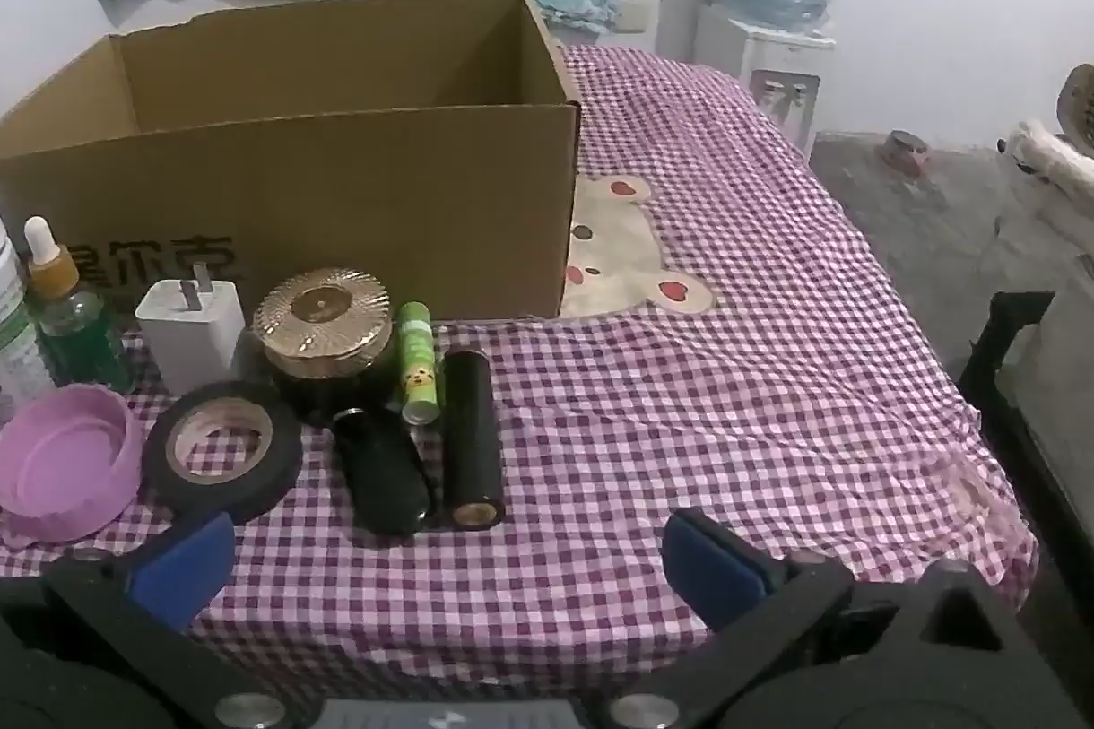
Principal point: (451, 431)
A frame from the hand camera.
Prompt: With axes x right, y down, z forward, give the vector in inches that goes from the camera to the small green tube.
Response: (-0.5, -0.2, 10.9)

Prompt: Find the black cylinder in the camera frame (x right, y down, z forward) and report its coordinates in inches.
Response: (0.3, 0.9, 9.4)

